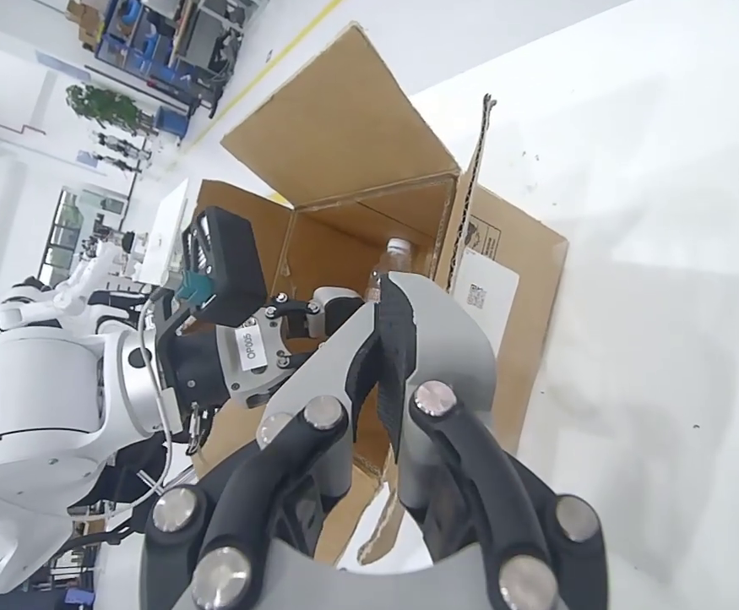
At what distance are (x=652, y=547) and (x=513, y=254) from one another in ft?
0.807

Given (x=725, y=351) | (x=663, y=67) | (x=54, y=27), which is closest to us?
(x=725, y=351)

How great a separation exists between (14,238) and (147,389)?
8.896 m

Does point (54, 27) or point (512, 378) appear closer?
point (512, 378)

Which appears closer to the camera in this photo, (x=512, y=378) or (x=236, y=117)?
(x=512, y=378)

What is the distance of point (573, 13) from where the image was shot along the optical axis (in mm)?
1164

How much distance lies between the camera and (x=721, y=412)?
26.2cm

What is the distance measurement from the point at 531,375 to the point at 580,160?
8.57 inches

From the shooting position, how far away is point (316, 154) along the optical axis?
39.3 centimetres

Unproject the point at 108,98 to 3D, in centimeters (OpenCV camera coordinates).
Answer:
(-396.8, -311.6, 609.0)

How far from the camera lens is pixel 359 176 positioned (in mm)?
393

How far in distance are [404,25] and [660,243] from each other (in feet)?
6.798

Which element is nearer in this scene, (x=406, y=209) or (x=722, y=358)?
(x=722, y=358)

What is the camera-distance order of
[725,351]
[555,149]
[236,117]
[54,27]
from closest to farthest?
[725,351], [555,149], [236,117], [54,27]

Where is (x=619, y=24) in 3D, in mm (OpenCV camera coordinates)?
(245, -277, 374)

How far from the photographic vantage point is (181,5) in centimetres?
493.9

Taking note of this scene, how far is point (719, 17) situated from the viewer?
0.299 m

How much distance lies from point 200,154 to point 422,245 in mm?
5487

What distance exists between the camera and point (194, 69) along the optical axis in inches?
202.66

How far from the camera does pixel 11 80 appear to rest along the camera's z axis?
617.8 cm

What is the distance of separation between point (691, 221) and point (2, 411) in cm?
50.7

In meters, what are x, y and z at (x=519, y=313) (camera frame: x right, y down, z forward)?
(0.131, 0.008, 0.358)

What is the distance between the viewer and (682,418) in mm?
280
